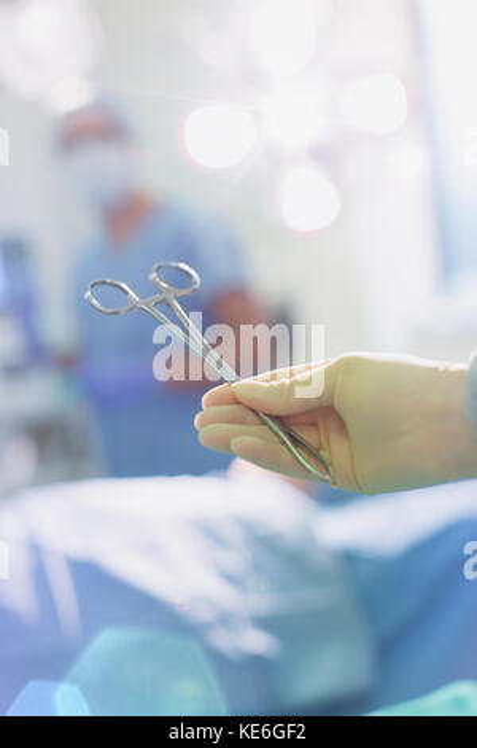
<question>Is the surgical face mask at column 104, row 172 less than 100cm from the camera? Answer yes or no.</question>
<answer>No</answer>
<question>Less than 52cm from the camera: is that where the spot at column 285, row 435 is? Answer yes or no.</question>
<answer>No</answer>
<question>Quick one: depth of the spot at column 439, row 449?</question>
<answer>90cm</answer>
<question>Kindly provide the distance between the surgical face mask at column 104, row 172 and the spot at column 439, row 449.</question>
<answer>171cm</answer>
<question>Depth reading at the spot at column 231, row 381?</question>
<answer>88cm</answer>
